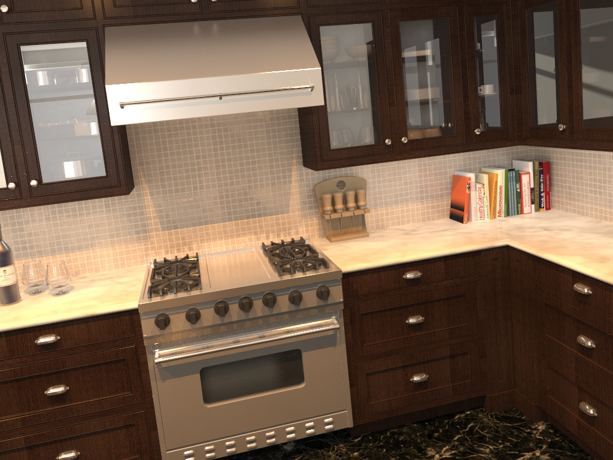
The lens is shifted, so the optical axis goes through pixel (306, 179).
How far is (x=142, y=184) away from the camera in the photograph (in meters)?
2.84

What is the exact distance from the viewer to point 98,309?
2.26m

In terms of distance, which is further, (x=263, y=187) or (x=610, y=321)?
(x=263, y=187)

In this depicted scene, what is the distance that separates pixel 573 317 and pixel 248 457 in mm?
1667

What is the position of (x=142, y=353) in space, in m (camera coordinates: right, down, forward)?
(-0.72, 0.77, 2.34)

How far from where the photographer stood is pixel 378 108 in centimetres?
279

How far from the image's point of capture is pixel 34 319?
7.26 feet

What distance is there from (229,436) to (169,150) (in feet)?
4.80

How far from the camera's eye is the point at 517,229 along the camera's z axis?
2.85 meters

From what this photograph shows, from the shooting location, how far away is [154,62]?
2.31 m

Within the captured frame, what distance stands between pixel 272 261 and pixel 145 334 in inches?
27.1

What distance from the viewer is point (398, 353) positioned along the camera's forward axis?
2.63 meters

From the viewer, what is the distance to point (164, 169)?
2859 millimetres

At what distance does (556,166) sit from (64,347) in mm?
2808

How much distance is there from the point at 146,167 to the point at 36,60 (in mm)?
744

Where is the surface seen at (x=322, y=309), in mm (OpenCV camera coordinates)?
(74, 604, 2459)

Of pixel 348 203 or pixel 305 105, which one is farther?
pixel 348 203

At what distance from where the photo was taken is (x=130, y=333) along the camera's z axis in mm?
2317

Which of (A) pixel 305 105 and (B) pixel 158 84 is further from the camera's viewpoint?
(A) pixel 305 105

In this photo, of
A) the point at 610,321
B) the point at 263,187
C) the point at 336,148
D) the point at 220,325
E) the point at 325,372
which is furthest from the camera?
the point at 263,187

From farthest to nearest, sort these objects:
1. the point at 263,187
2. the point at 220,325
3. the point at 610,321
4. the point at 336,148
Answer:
the point at 263,187, the point at 336,148, the point at 220,325, the point at 610,321

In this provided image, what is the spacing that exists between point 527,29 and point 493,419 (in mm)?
2043

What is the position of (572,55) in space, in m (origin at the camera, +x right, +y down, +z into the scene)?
(1.27, -0.59, 2.52)
